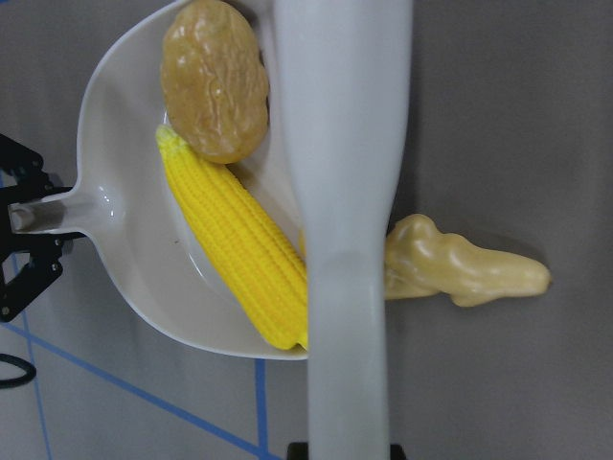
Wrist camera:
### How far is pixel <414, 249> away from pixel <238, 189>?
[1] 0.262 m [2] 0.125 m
[2]

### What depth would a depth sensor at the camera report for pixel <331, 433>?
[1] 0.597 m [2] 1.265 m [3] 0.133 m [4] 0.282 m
[3]

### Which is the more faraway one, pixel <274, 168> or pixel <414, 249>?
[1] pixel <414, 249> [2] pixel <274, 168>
[2]

